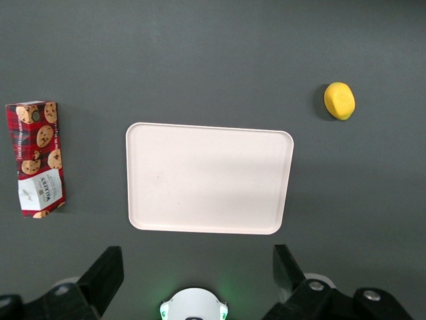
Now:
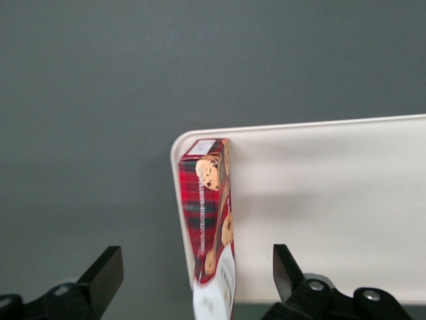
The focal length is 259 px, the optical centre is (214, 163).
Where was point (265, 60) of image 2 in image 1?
[175, 97]
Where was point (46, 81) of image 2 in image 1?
[69, 90]
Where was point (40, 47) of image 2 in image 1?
[69, 74]
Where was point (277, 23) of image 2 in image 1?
[180, 83]
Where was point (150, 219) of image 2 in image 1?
[113, 166]
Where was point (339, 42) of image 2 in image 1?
[205, 95]
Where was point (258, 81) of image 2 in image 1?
[171, 106]
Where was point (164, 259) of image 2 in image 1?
[118, 188]
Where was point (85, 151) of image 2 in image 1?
[83, 126]
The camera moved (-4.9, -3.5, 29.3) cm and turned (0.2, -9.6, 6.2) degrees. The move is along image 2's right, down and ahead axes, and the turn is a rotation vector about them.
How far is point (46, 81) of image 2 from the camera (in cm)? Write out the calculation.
Same point in image 1: (69, 90)
Lens distortion: small
Without the rotation = (69, 90) rotated by (-0.2, 9.6, -6.2) degrees = (115, 109)
Parallax in x = 115 - 46 = 69 px
Pixels from centre = 115 - 214 = -99 px
Depth = (focal length * move right - pixels from centre * move ahead) / parallax = (259 * (-4.9) - (-99) * 29.3) / 69 = (-1269.1 - (-2900.7)) / 69 = 1631.6 / 69 = 23.6 cm
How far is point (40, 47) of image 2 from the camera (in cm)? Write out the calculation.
Same point in image 1: (69, 74)
Lens distortion: small
Without the rotation = (69, 74) rotated by (-0.2, 9.6, -6.2) degrees = (114, 94)
Parallax in x = 114 - 40 = 74 px
Pixels from centre = 114 - 214 = -100 px
Depth = (focal length * move right - pixels from centre * move ahead) / parallax = (259 * (-4.9) - (-100) * 29.3) / 74 = (-1269.1 - (-2930)) / 74 = 1660.9 / 74 = 22.4 cm
